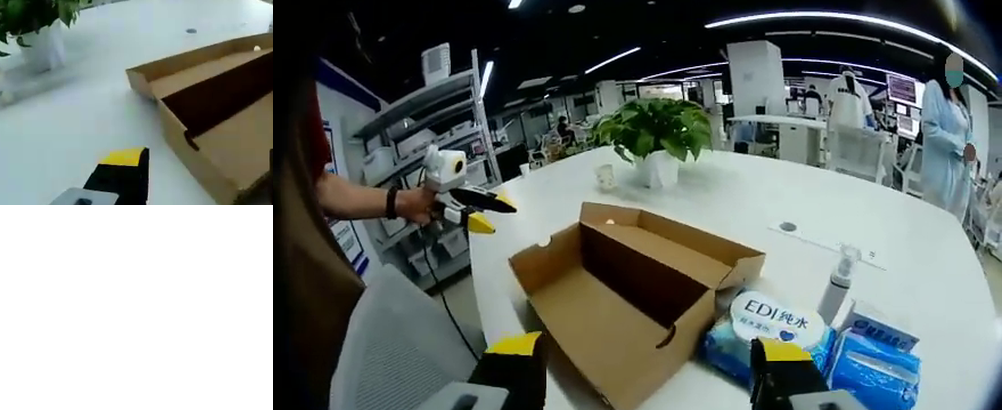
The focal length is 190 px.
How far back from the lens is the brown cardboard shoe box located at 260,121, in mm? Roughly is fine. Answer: 286 mm
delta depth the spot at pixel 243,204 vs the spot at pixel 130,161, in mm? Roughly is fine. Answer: 100 mm
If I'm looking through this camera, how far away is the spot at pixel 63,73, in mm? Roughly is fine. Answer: 503 mm
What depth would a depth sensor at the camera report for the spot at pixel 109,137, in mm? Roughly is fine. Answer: 332 mm
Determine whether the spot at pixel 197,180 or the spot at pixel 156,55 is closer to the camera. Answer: the spot at pixel 197,180
